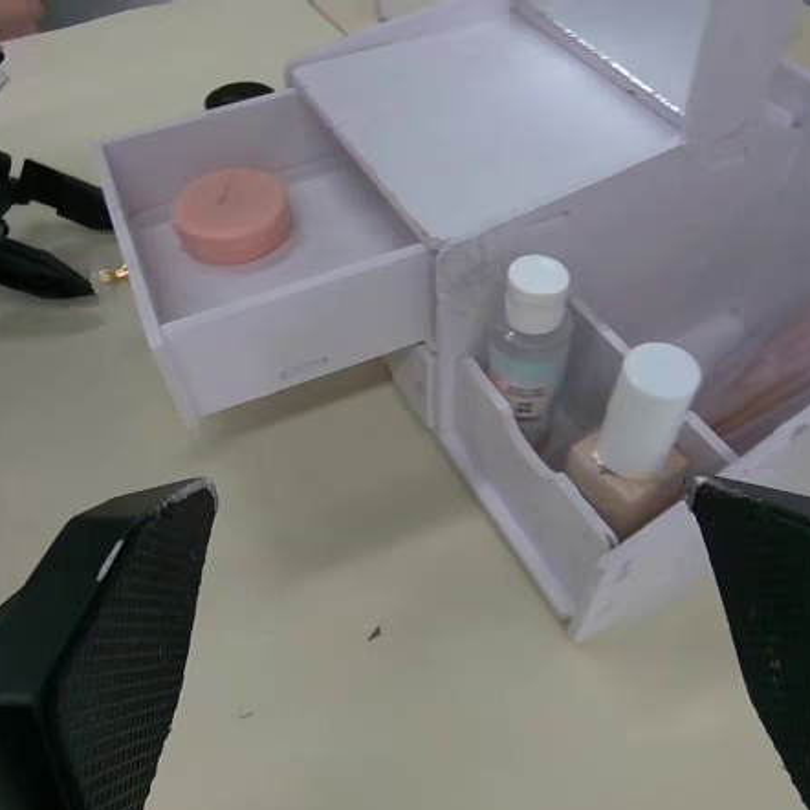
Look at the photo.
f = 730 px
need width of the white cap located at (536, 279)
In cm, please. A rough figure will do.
2 centimeters.
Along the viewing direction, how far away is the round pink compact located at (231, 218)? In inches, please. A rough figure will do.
13 inches.
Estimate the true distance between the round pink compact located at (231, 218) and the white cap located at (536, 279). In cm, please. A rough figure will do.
15 centimeters.
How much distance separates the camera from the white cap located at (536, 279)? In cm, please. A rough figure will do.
26 centimeters.
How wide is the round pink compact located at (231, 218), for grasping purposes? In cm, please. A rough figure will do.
5 centimeters.
